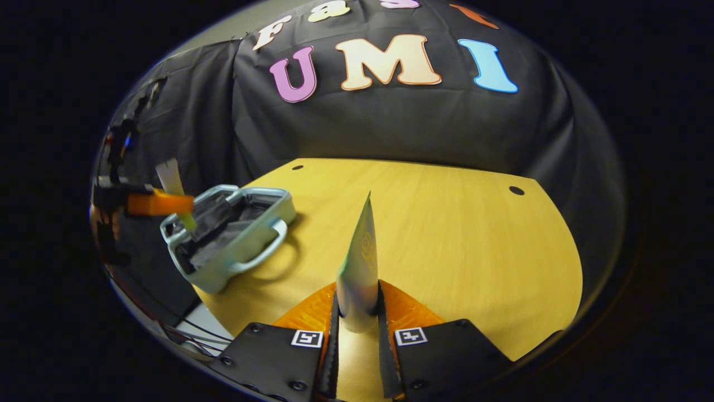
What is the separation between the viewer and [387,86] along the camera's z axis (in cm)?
53.7

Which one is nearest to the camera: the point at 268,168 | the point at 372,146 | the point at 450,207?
the point at 450,207

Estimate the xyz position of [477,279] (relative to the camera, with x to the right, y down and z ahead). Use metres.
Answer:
(0.209, 0.145, 0.235)

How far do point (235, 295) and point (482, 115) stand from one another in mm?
944

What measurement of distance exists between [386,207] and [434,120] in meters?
0.444

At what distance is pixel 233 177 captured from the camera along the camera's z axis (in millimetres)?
964

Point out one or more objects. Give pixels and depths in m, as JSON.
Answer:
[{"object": "yellow wooden table", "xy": [463, 235], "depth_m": 0.334}, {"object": "suitcase", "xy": [245, 240], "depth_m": 0.292}]

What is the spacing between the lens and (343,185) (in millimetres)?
593

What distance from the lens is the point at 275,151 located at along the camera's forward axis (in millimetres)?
959

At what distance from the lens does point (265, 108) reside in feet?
2.539

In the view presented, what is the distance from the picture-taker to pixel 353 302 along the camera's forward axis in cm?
8.7

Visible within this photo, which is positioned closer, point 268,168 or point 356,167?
point 356,167

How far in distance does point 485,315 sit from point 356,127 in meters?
0.804

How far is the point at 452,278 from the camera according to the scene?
25.1 centimetres

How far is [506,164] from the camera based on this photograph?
528 millimetres

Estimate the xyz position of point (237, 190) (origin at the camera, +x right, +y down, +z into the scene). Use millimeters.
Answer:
(-381, -54, 477)

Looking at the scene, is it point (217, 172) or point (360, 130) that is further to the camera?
point (217, 172)

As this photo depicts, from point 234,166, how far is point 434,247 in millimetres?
1219
